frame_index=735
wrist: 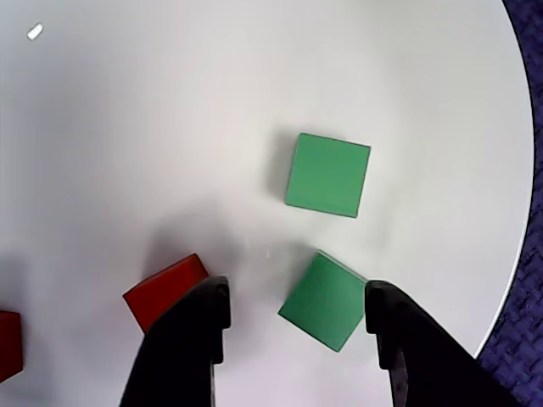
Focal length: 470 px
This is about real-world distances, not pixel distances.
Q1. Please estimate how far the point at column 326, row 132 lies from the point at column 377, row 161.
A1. 2.0 centimetres

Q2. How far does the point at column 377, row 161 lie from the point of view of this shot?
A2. 15.7 centimetres

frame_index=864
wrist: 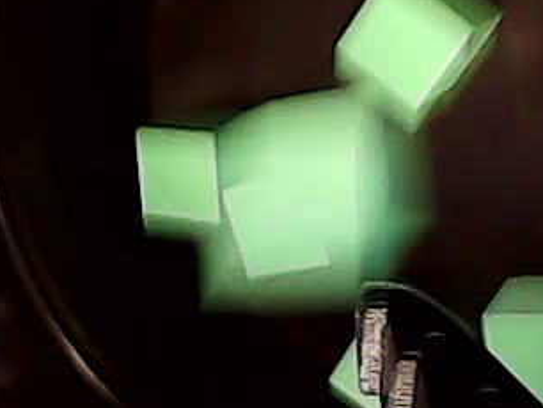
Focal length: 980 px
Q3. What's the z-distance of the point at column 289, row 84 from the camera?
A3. 21.8 centimetres

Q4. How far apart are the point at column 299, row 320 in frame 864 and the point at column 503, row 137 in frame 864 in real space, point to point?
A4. 6.3 centimetres

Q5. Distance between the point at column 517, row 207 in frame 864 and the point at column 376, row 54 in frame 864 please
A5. 4.5 centimetres

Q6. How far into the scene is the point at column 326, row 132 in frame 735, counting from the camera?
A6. 15.8 centimetres

